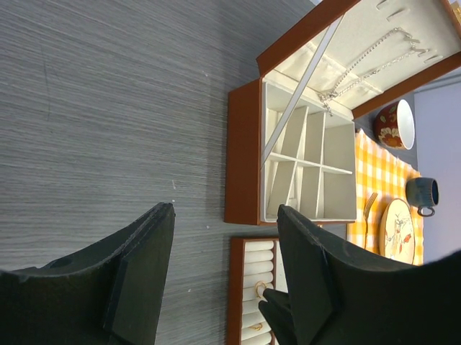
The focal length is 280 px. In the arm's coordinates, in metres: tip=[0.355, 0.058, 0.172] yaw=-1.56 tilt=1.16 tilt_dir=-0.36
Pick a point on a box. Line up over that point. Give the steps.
Box: at (292, 146)
Where the gripper would land: (119, 211)
Offset right in the picture ≈ 0.220 m
Offset up in the picture ≈ 0.091 m
Picture right, in the arm's axes = (cos(yaw), sin(yaw)) = (cos(-1.56), sin(-1.56)) = (0.011, -1.000)
Picture up, in the arm's axes = (-sin(yaw), cos(yaw)) = (1.000, 0.011)
Move = offset right · picture right + offset up · picture up = 0.220 · (0.011, -1.000) + 0.091 · (1.000, 0.011) = (0.093, -0.219) m
Goal = tip + move = (0.355, 0.058) + (0.093, -0.219) = (0.448, -0.161) m
Distance to move = √(0.093² + (-0.219)²) = 0.238 m
Lined up before the move (within 0.02 m)? 0.238 ≥ 0.02, so no
